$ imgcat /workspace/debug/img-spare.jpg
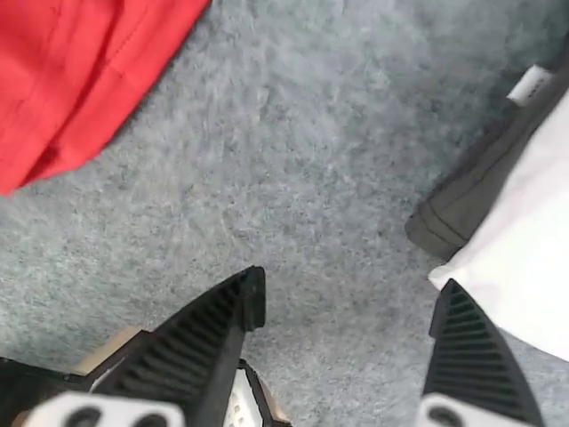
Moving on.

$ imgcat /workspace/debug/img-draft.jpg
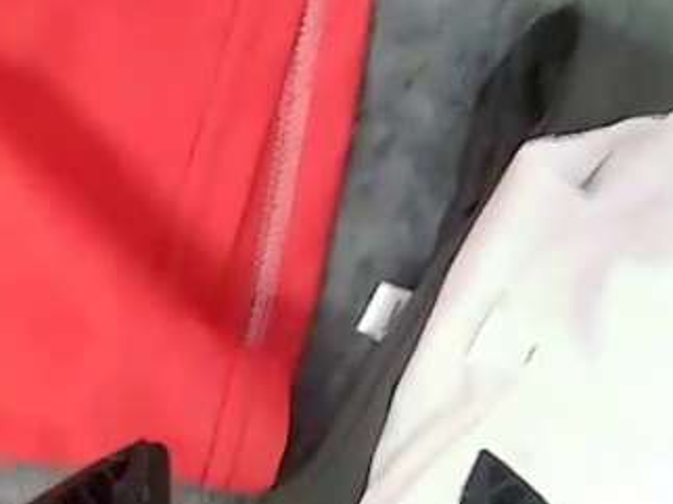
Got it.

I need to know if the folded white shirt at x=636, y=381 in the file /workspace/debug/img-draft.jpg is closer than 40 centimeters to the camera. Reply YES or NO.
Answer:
YES
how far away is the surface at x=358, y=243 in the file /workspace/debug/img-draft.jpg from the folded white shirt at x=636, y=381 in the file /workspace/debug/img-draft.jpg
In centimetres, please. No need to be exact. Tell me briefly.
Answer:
Looks like 8 centimeters.
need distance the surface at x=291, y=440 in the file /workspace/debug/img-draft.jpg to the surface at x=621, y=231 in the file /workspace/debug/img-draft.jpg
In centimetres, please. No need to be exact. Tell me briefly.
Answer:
10 centimeters or so.
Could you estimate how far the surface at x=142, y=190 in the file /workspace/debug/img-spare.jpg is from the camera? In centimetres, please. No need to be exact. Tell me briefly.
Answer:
I'd estimate 20 centimeters.
